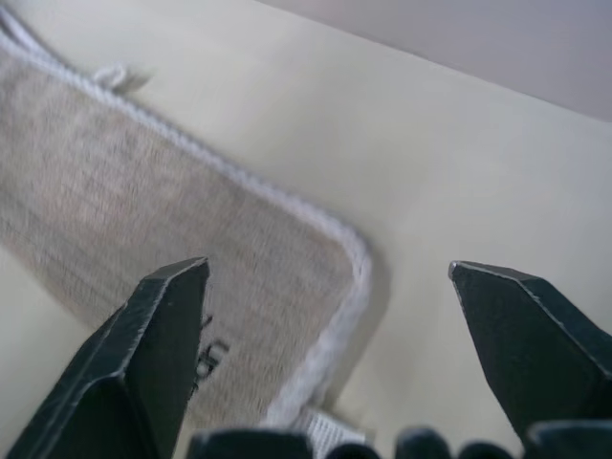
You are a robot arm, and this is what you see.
[request] What distance is point <327, 143> from the camera at? Use inches. A rough figure will do.
[reply] 9
[request] Point <215, 60> vs point <89, 350>, which is nearer the lens?
[reply] point <89, 350>
[request] How far back from the lens is point <89, 266>? Use inches. A rough figure will do.
[reply] 8
